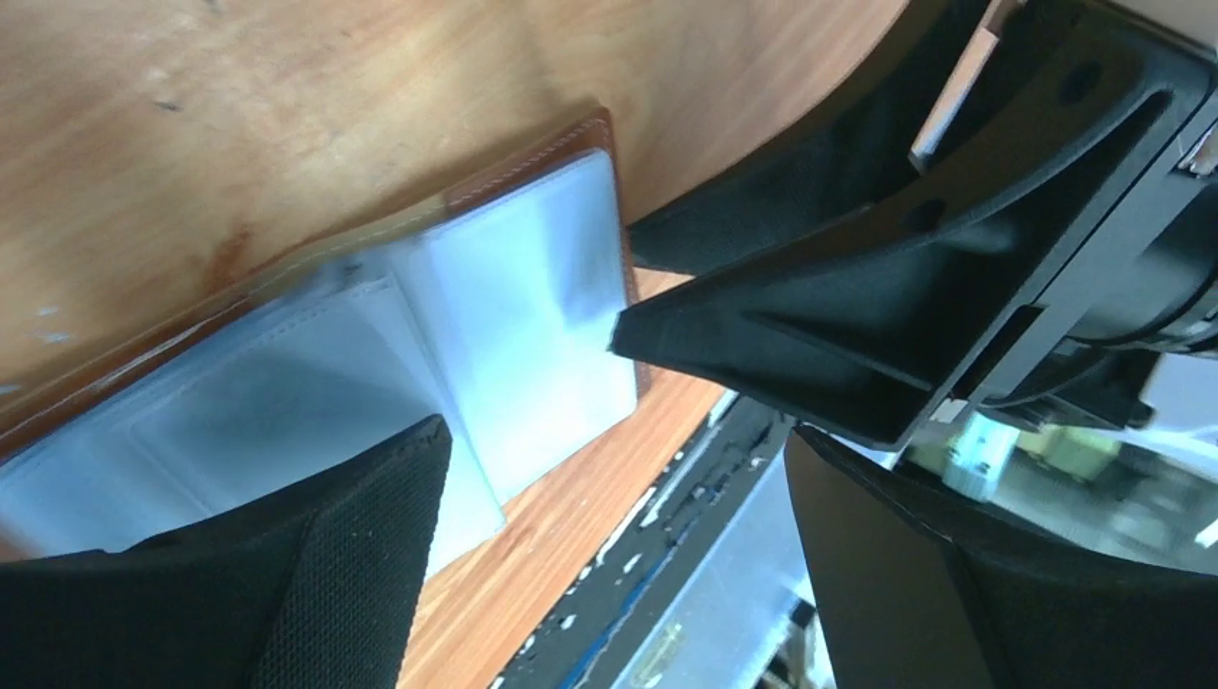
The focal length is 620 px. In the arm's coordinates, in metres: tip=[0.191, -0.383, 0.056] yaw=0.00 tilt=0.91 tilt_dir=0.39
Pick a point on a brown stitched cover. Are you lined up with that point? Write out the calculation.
Brown stitched cover: pixel (36, 409)
Where the gripper would land if lowered straight down: (517, 371)
Error right in the image ≈ -0.090 m
Error up in the image ≈ 0.033 m, after correcting for the viewing angle (in raw pixels, the point is below the landing spot)
Image right, in the arm's axes = (cos(yaw), sin(yaw)) = (cos(0.00), sin(0.00)) = (1.000, 0.000)
Image up, in the arm's axes = (-sin(yaw), cos(yaw)) = (0.000, 1.000)
Move = error right × image right + error up × image up = -0.090 × (1.000, 0.000) + 0.033 × (0.000, 1.000) = (-0.090, 0.033) m
Goal = tip + move = (0.191, -0.383) + (-0.090, 0.033) = (0.101, -0.350) m
Length of the move = √((-0.090)² + 0.033²) = 0.096 m
Lined up (within 0.02 m)? 0.096 ≥ 0.02, so no
